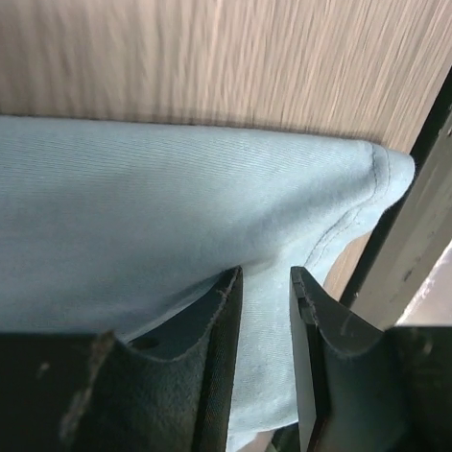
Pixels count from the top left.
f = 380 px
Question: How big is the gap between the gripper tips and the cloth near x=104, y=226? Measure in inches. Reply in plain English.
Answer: 2.7 inches from the fingertips.

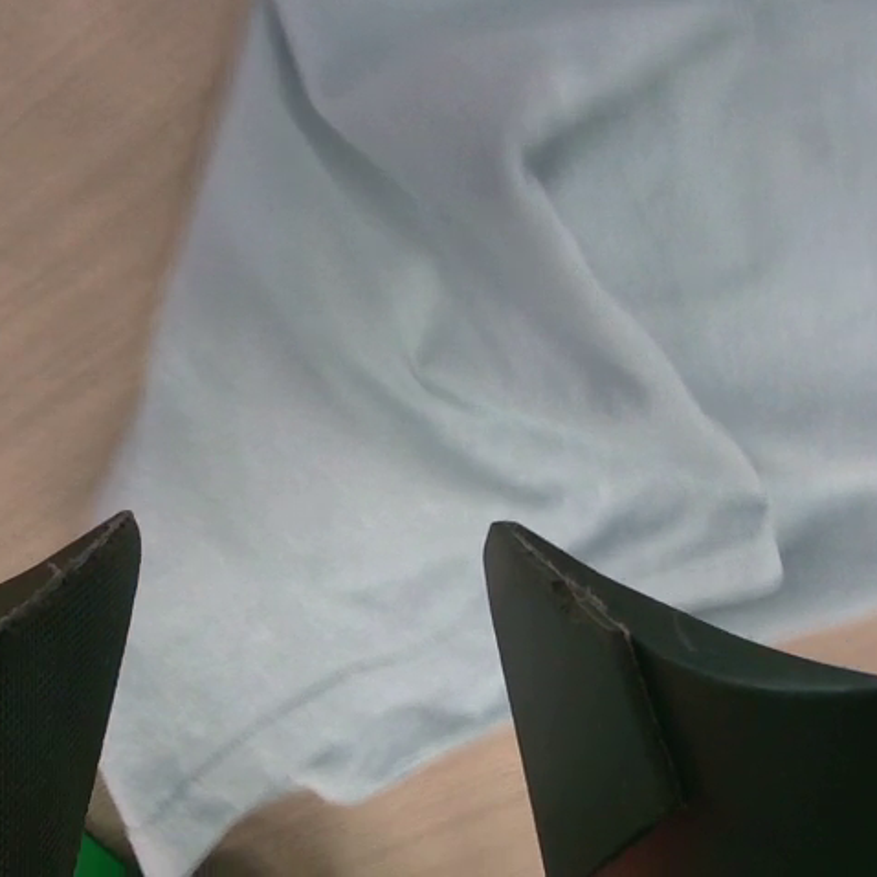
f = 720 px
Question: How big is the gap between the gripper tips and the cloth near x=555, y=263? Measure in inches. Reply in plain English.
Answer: 4.5 inches from the fingertips.

